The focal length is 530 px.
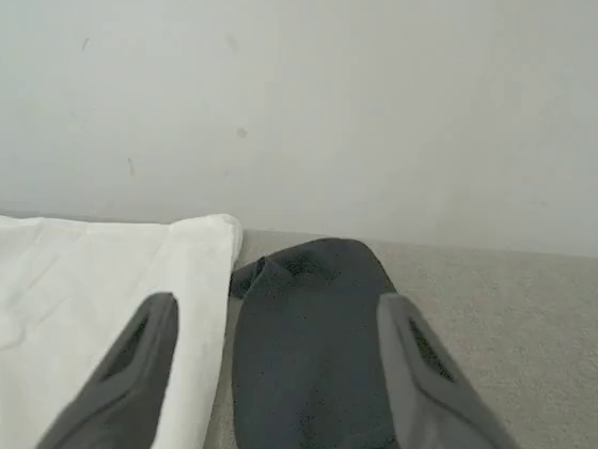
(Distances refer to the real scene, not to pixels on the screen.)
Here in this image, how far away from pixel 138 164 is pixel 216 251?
0.731ft

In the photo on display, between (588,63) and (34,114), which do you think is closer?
(588,63)

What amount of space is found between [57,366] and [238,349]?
0.099 metres

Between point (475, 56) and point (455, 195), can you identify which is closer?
point (475, 56)

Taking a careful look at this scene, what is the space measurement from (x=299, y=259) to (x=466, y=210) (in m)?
0.261

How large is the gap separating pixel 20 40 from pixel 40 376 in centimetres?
37.3

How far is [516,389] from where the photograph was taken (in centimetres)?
29.4

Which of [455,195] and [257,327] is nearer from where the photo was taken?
[257,327]

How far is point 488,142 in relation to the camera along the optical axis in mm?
518

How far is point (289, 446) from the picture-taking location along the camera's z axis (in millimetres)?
234

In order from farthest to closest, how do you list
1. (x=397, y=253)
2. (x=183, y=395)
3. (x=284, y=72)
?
1. (x=284, y=72)
2. (x=397, y=253)
3. (x=183, y=395)

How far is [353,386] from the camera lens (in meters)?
0.274

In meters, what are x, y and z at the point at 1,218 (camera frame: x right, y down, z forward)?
(-0.241, -0.004, 0.413)

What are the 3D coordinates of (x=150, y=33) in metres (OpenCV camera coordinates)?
(-0.141, -0.178, 0.491)

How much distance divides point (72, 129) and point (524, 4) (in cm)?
44.9

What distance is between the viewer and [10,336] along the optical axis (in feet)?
0.965

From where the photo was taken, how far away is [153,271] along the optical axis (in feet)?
1.212

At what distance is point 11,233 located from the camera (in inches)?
15.46

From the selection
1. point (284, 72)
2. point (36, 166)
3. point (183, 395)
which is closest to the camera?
point (183, 395)

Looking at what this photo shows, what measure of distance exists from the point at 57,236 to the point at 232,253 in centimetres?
14.2

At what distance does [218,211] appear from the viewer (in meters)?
0.583

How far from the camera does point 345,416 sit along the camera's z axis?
25.6cm

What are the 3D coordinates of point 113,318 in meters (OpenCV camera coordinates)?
(-0.116, 0.058, 0.319)
